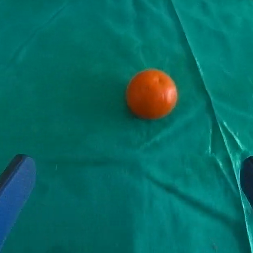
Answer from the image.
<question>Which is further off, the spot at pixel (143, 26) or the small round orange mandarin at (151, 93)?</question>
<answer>the spot at pixel (143, 26)</answer>
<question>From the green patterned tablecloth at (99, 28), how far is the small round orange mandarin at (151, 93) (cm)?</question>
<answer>9.8 centimeters</answer>
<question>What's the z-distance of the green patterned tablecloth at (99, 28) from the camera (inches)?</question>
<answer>8.4 inches</answer>
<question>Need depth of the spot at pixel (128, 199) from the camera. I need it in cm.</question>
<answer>14.5 centimeters</answer>
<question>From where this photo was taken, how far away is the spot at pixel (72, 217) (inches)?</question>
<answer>5.4 inches</answer>
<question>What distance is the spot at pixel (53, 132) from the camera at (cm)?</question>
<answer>16.3 centimeters</answer>
